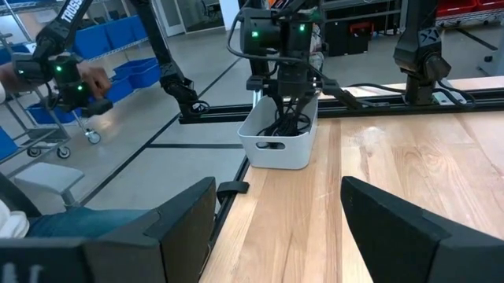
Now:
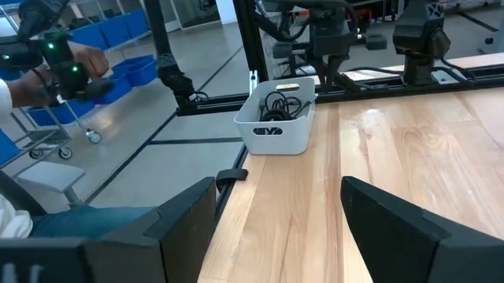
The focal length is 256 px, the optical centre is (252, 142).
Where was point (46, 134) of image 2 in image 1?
[45, 132]
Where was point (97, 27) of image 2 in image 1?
[102, 28]
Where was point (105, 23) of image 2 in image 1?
[110, 24]
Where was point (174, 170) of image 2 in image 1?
[172, 174]
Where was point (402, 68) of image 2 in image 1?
[403, 87]
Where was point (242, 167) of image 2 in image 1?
[244, 179]
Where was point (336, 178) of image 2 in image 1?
[337, 196]
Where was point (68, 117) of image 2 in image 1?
[69, 116]
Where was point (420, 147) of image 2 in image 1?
[419, 167]
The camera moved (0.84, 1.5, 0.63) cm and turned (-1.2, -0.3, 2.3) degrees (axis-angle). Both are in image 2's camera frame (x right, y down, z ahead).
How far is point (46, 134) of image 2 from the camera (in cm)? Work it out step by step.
Match in image 1: (45, 132)
Lens distortion: small
With the camera's turn undone = (45, 132) rotated by (1.2, 0.3, -2.3) degrees = (47, 135)
Disparity in x = 47 - 46 = 1 px, too small to triangulate
Estimated depth ~ 254.9 cm
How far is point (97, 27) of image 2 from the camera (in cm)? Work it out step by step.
Match in image 1: (102, 28)
Lens distortion: small
With the camera's turn undone = (102, 28) rotated by (1.2, 0.3, -2.3) degrees = (98, 28)
Disparity in x = 98 - 97 = 1 px, too small to triangulate
Estimated depth ~ 277.1 cm
